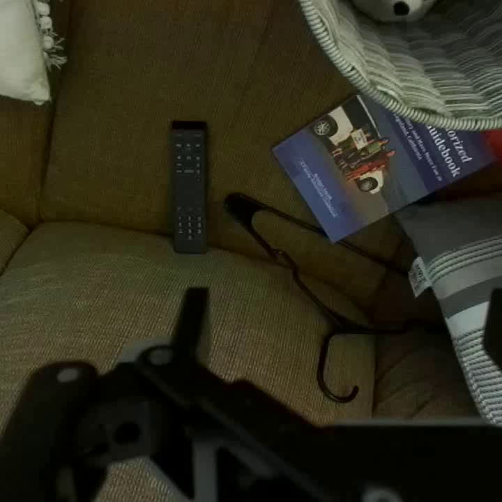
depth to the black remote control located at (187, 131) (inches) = 26
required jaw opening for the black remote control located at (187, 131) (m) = 0.05
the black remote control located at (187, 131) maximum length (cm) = 18
